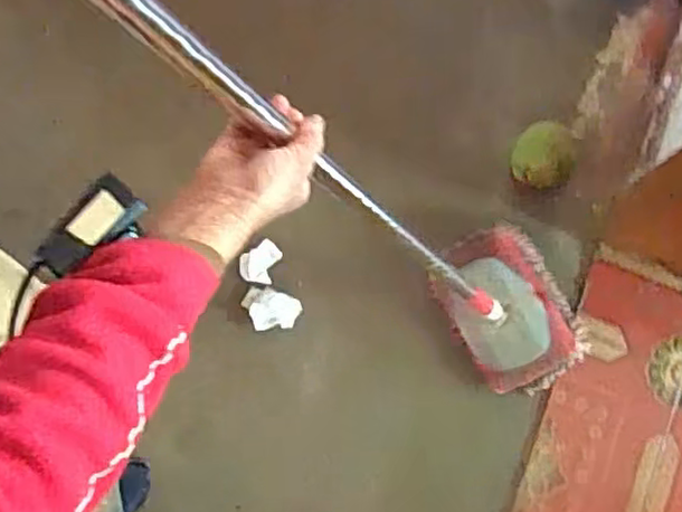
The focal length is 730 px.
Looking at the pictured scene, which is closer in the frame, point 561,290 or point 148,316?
point 148,316

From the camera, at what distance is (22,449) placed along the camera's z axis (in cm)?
35.3

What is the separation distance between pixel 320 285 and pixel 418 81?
1.803 ft

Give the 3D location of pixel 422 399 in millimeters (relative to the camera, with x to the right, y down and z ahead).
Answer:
(143, 254, 1296)

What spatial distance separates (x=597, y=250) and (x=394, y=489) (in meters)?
0.559

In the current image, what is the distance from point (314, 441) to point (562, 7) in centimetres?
100.4

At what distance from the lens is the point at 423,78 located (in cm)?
158.7

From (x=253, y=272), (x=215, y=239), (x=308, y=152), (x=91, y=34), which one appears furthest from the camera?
(x=91, y=34)

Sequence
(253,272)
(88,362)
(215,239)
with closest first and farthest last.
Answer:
(88,362)
(215,239)
(253,272)

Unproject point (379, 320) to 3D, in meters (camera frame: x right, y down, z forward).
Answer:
(0.069, 0.115, 1.307)

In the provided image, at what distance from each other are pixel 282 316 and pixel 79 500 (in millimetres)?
896

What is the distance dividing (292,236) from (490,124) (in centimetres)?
48.7

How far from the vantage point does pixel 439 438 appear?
1284mm

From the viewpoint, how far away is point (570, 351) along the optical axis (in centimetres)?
124.5

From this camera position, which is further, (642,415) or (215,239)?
(642,415)

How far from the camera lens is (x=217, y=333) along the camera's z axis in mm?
1330

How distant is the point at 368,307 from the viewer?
1.309m

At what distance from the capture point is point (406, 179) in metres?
1.463

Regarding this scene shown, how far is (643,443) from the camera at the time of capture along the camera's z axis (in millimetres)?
1293

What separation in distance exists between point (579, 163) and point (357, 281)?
1.633 feet

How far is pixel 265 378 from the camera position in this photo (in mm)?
1328

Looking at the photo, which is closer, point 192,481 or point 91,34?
point 192,481

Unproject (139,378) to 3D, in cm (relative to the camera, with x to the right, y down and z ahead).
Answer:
(-11.4, 6.9, 41.3)
